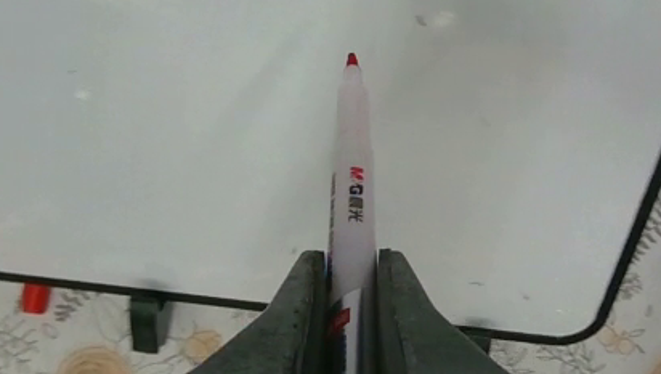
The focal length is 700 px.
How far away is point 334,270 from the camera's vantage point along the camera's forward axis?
0.14m

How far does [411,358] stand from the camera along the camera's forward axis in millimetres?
89

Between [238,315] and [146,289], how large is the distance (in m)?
0.05

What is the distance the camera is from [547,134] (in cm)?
25.2

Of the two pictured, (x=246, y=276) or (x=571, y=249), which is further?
(x=246, y=276)

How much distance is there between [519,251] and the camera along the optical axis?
0.29 meters

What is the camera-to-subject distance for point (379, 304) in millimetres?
115

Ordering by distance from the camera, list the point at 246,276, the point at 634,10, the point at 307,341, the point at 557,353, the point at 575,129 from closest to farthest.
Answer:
the point at 307,341
the point at 634,10
the point at 575,129
the point at 246,276
the point at 557,353

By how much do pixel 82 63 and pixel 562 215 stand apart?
193 millimetres

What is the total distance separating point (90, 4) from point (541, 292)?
215mm

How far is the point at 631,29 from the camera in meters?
0.22

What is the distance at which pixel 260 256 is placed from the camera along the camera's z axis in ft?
1.01

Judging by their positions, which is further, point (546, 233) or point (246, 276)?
point (246, 276)

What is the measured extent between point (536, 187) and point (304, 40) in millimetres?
106

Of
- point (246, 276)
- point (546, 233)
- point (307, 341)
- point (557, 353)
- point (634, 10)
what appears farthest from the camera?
point (557, 353)

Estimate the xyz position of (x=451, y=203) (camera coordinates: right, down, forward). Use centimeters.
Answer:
(4.9, 0.6, 27.7)

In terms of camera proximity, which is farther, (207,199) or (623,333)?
(623,333)

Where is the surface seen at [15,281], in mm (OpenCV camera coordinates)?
(-159, 48, 355)

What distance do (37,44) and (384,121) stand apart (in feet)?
0.43

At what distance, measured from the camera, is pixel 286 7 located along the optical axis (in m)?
0.24

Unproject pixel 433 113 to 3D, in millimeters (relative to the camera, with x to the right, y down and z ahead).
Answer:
(38, -27, 253)

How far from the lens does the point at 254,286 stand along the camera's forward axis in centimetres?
31.8

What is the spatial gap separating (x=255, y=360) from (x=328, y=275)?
0.05 metres
